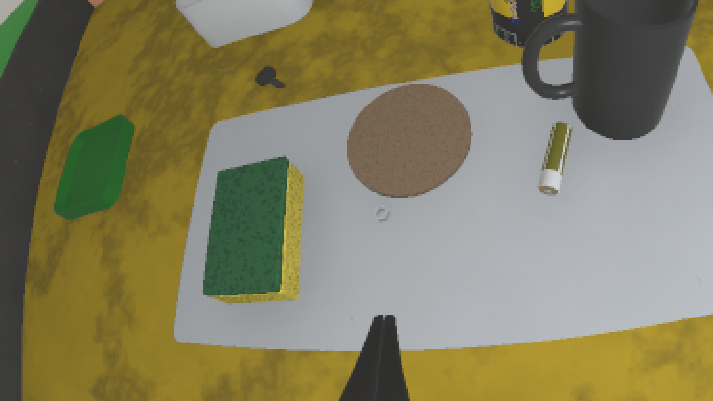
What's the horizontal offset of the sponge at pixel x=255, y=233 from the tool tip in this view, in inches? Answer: Probably 4.2 in left.
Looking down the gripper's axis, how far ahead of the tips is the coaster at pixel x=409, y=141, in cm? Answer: I'd say 23.3 cm.
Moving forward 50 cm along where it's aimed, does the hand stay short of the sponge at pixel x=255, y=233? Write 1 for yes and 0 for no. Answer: 0
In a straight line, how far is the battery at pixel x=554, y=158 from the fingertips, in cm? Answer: Roughly 20.8 cm.
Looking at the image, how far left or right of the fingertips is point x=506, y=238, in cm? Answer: Just about 6.6 cm right.
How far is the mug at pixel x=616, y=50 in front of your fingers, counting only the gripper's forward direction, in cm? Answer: Looks like 13.7 cm.
